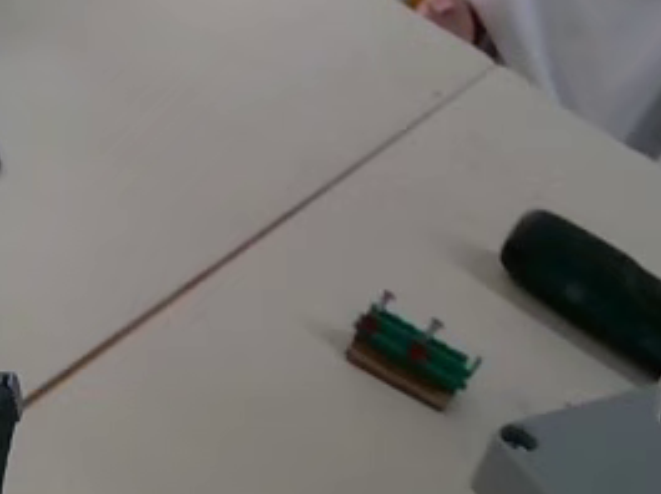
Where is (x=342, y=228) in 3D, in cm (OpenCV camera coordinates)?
(0.5, -0.8, 45.6)

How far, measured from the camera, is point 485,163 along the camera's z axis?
580 millimetres

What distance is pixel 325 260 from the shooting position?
0.428 m

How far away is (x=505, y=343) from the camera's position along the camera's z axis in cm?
43.6

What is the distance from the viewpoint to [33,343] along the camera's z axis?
31.5cm

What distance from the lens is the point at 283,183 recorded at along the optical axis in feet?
1.522

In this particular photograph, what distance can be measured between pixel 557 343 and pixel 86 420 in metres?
0.238

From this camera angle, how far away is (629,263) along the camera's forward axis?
47.0 centimetres

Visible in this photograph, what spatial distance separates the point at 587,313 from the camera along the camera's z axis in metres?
0.464

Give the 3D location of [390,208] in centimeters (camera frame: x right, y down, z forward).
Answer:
(2.8, -1.8, 49.0)

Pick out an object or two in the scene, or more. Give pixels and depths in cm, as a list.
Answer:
- electric screwdriver (644,305): 45.9 cm
- small green terminal block (415,353): 37.4 cm

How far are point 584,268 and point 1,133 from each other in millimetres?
264

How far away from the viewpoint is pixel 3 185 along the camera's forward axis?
0.376m
